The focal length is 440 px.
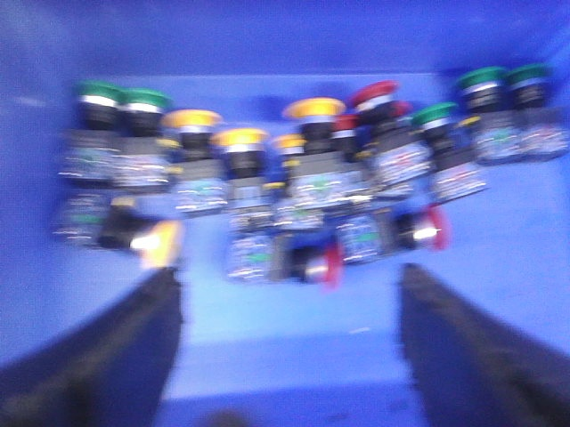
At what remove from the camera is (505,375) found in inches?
2.50

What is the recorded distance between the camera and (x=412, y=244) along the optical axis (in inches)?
12.97

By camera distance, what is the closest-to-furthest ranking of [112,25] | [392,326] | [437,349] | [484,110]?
[437,349]
[112,25]
[392,326]
[484,110]

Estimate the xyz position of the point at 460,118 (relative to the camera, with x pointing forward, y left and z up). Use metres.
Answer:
(0.373, -0.148, 0.065)

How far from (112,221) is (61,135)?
74 millimetres

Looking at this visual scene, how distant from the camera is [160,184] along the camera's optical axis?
12.53 inches

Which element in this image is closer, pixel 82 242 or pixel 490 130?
pixel 82 242

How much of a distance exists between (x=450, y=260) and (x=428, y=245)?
0.105 ft

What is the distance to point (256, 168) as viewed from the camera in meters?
0.322

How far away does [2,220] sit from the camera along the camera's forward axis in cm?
24.5

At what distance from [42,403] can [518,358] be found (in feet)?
0.223

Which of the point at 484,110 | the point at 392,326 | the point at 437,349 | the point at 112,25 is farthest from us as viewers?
the point at 484,110

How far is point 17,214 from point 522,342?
271 mm

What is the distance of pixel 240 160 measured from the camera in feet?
1.044

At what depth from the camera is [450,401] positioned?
84mm

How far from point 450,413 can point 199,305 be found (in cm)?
26.3

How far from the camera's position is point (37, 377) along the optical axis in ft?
0.210

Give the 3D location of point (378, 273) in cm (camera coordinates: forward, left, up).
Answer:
(34.2, -7.2, -6.1)

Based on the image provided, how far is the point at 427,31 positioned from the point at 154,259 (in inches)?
10.16

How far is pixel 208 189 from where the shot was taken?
0.315 meters

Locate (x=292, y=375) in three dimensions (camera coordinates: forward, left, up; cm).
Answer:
(31.9, -0.5, -13.1)

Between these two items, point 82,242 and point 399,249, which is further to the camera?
point 399,249
